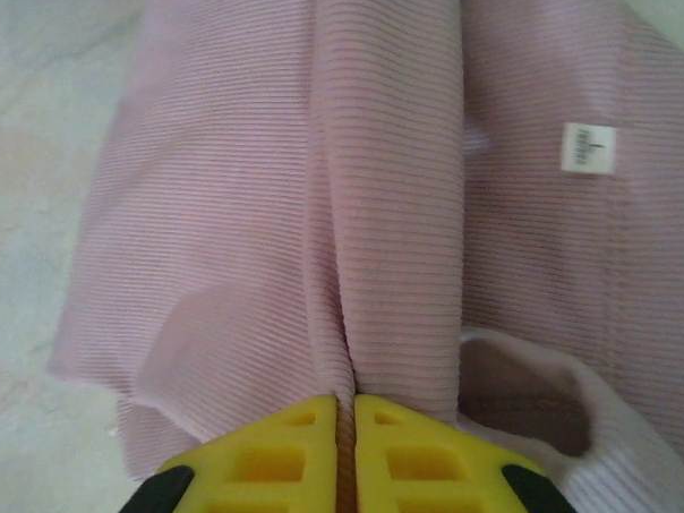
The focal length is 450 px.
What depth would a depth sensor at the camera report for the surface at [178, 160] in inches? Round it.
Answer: 6 inches
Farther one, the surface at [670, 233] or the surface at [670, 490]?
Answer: the surface at [670, 233]
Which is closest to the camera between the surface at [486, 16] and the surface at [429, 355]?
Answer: the surface at [429, 355]
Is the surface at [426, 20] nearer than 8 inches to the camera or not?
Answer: yep
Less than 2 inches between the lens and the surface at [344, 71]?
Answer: nope
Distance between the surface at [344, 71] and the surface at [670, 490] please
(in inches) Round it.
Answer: 4 inches
